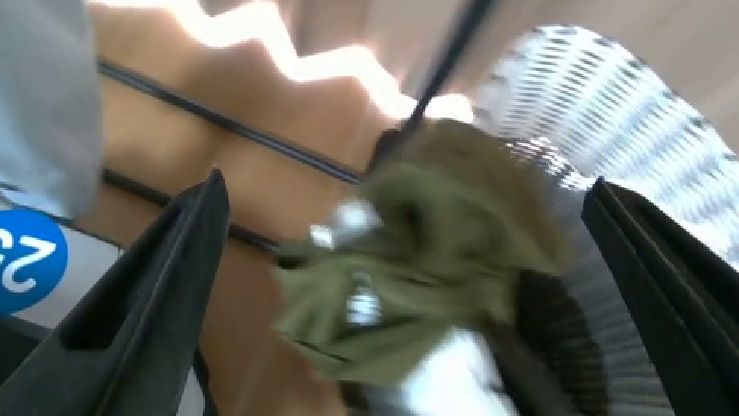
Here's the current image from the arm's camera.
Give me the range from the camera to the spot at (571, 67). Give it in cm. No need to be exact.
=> ~45 centimetres
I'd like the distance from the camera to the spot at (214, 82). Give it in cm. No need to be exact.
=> ~83 centimetres
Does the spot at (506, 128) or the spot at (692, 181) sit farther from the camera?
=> the spot at (506, 128)
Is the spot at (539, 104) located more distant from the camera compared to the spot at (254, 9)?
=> no
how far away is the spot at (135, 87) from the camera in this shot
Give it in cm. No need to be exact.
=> ~80 centimetres
